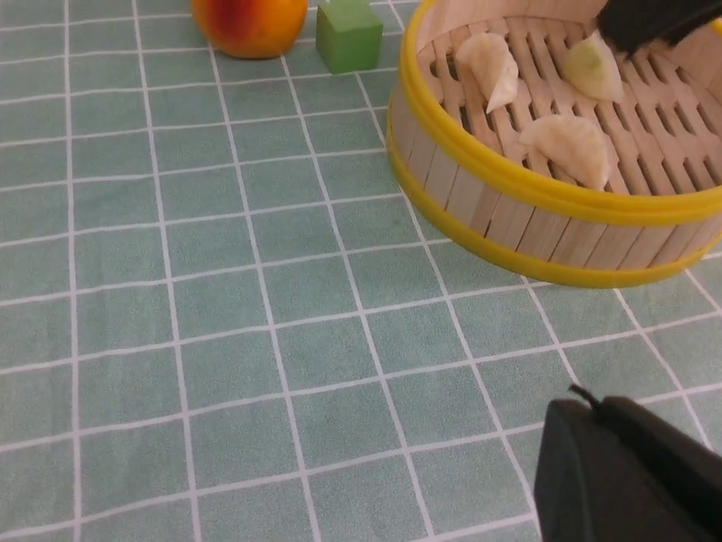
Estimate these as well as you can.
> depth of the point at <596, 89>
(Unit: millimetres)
436 millimeters.
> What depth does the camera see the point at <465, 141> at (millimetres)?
Around 347 millimeters.
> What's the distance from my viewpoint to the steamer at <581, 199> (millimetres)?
Depth: 333 millimeters.
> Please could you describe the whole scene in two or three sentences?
A surface is covered by a muted green cloth with a grid of pale lines, much of it empty. Towards the top right is a round, slatted basket with yellow rims and pale dumpling-like pieces inside, and to its left are a green block and a shiny orange-red object cut off by the top edge. Dark, blurry shapes, probably parts of the gripper, come in from the right side.
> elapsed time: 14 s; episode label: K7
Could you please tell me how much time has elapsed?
14 seconds
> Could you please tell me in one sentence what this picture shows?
A round steamer basket with yellow rims holds a few dumpling-like pieces on a green checked cloth, with some colourful objects nearby and dark gripper parts at the edges.
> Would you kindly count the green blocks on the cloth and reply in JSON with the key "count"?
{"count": 1}
